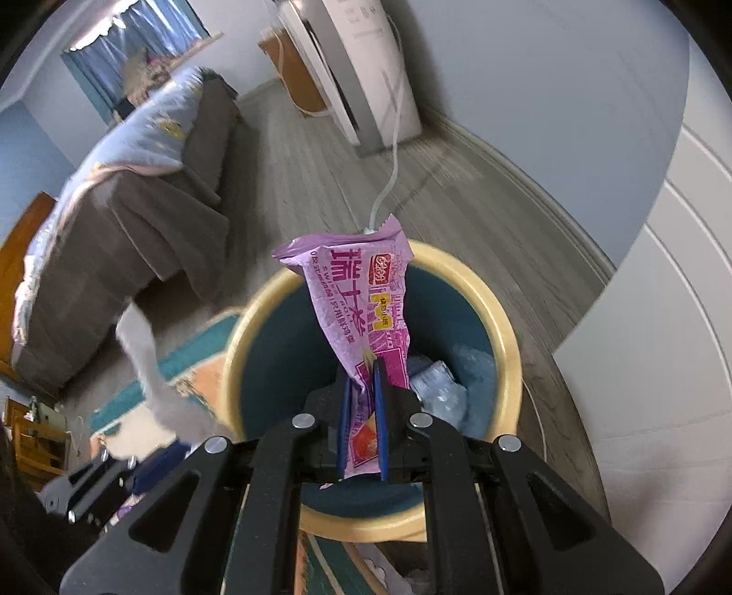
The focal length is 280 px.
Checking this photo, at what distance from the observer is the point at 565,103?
26.2 cm

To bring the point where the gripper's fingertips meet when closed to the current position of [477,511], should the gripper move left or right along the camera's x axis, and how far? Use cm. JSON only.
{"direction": "right", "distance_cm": 2.3}

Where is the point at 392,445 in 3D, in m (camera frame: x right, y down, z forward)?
(0.008, 0.040, 0.070)

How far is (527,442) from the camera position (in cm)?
33.6

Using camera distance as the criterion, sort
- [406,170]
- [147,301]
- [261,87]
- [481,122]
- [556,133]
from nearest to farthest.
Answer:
1. [556,133]
2. [481,122]
3. [406,170]
4. [147,301]
5. [261,87]

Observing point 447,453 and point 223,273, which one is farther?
point 223,273

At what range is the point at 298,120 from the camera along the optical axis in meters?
1.225

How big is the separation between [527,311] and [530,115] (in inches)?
14.32

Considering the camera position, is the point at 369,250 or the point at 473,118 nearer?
the point at 369,250

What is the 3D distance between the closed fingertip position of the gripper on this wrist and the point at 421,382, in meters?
0.260

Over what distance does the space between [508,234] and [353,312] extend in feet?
1.728

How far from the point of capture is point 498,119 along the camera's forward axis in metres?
0.462

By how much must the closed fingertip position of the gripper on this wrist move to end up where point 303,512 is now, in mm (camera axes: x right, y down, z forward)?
(-45, 124, 35)

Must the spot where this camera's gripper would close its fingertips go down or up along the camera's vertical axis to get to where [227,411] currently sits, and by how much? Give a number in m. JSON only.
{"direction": "down", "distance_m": 0.065}

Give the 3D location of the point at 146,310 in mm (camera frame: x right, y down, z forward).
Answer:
(-846, 40, 864)

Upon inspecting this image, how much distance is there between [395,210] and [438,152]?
266 millimetres

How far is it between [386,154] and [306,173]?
0.284 meters

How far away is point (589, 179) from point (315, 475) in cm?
50.9

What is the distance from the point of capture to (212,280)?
72.7 cm

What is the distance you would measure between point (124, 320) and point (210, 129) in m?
1.329

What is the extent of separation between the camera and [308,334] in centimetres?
32.3

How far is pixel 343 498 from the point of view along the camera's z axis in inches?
8.20

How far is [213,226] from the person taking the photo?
730 millimetres

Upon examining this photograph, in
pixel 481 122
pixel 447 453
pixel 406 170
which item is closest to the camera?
pixel 447 453

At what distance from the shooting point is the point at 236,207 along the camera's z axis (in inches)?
37.24

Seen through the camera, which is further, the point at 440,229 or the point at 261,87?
the point at 261,87

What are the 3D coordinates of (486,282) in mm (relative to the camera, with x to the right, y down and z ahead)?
(232, -33, 489)
